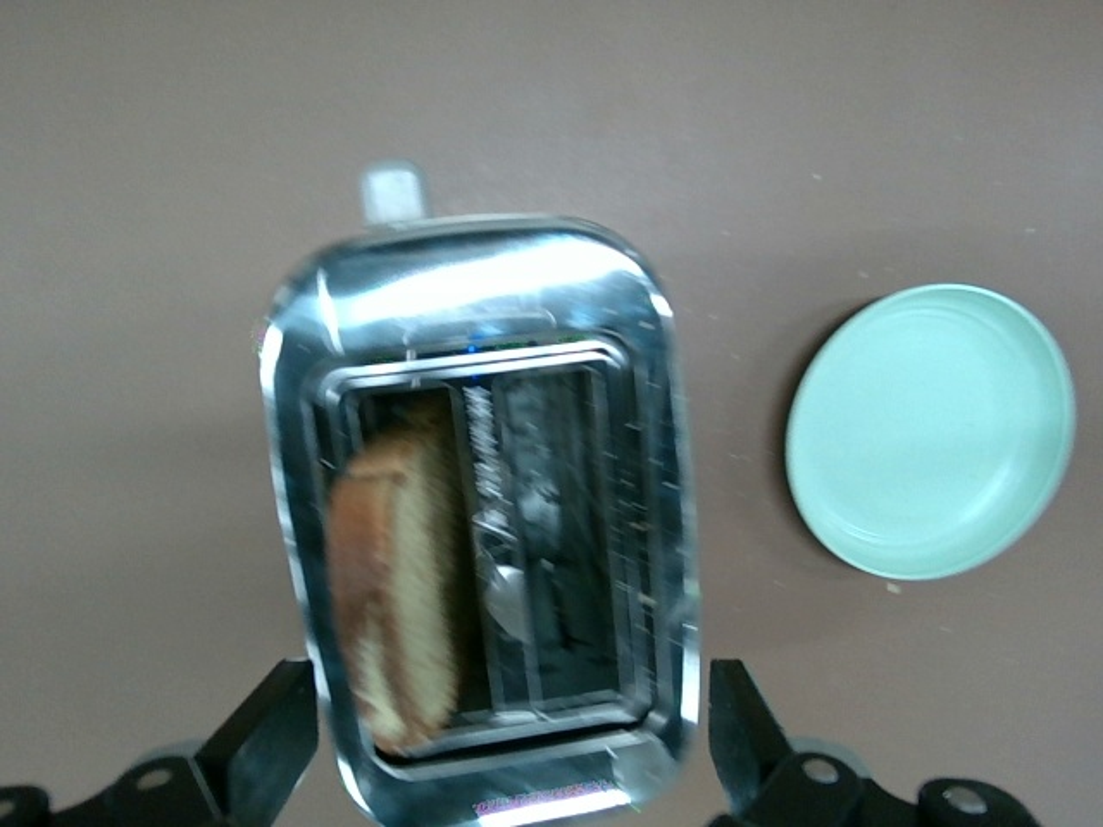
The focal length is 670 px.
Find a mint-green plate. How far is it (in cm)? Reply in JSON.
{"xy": [933, 421], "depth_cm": 45.4}
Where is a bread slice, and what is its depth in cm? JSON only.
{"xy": [400, 559], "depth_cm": 21.1}
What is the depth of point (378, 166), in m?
0.389
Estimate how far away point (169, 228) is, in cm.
38.2
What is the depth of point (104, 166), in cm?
37.2
